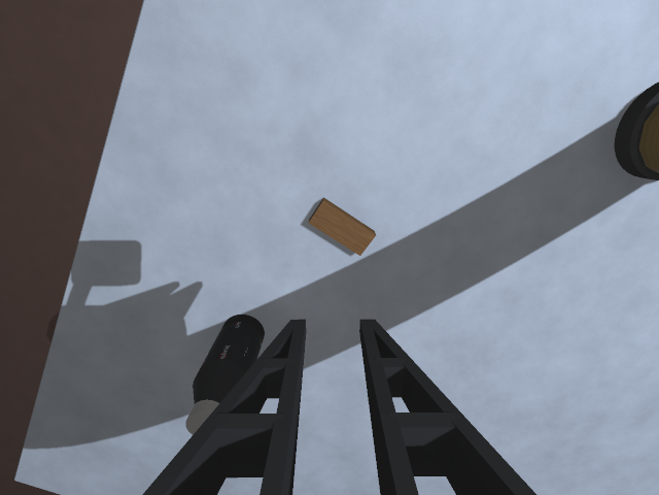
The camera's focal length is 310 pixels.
| the bottle located at (224, 366) camera distance | 11 inches |
| camera-to-block located at (342, 227) distance | 12 inches |
| the spot at pixel (179, 219) camera range | 13 inches |
